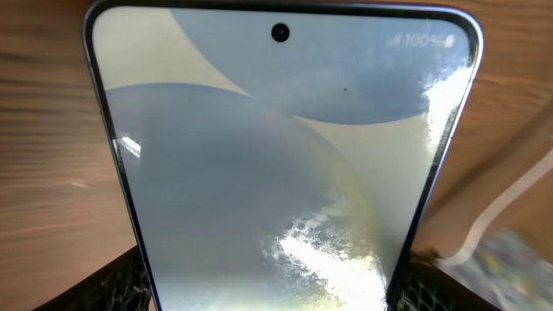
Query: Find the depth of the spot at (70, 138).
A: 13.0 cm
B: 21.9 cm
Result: A
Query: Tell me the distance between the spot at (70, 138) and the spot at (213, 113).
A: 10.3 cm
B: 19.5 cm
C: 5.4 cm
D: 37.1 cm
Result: A
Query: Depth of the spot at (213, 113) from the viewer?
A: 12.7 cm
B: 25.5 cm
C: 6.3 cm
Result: C
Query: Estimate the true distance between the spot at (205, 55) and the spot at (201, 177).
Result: 2.9 cm.
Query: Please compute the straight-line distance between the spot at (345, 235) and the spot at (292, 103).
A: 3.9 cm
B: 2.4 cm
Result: A
